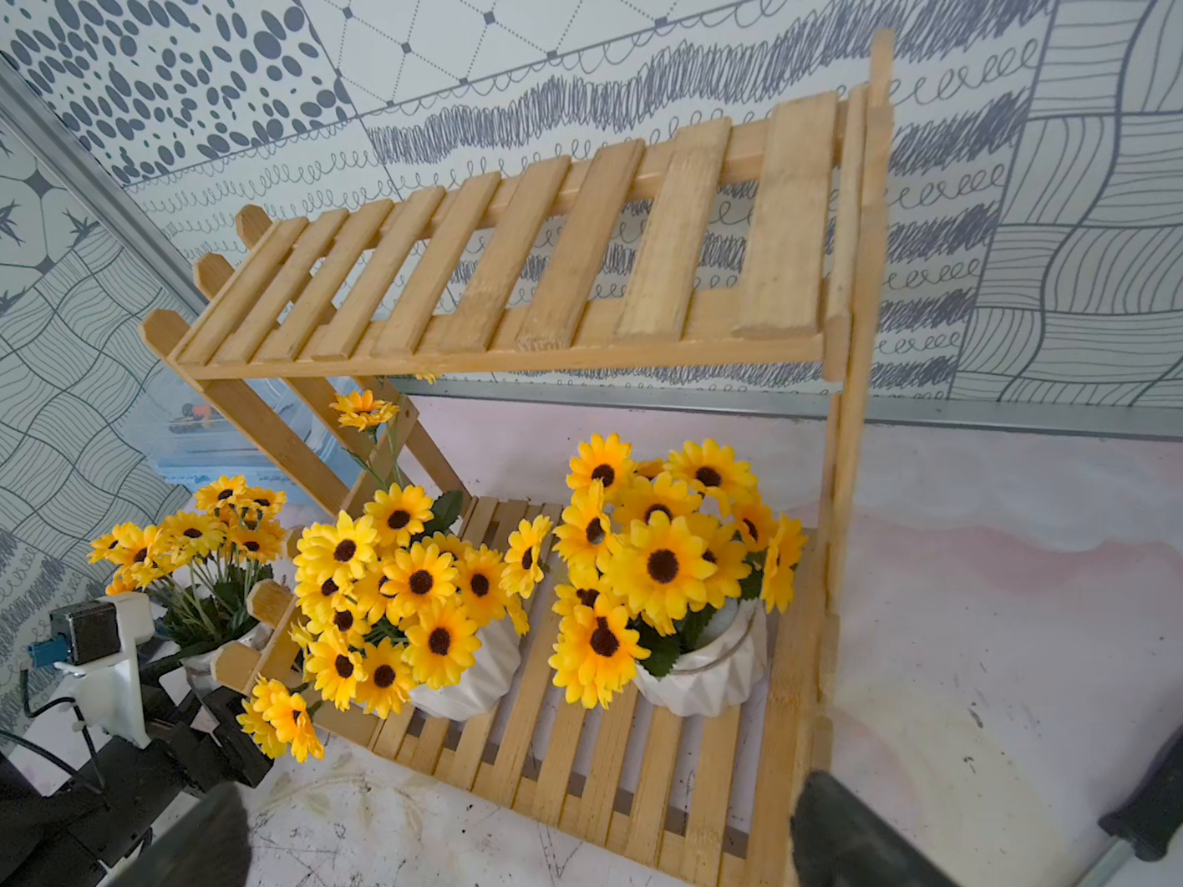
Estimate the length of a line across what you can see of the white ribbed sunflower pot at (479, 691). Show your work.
Actual size ~ 7.3 cm
Edge pixels: (433, 716), (518, 640)
Apparent size = sqrt((518 - 433)**2 + (716 - 640)**2) = 114 px
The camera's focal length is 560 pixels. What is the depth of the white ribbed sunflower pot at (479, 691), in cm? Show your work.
Depth = focal length * actual size / apparent size = 560 * 7.3 / 114 = 35.9 cm
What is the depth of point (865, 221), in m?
0.144
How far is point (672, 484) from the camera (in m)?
0.235
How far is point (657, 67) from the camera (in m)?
0.330
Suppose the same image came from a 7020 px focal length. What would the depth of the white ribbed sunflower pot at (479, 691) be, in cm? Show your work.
Depth = focal length * actual size / apparent size = 7020 * 7.3 / 114 = 449.5 cm
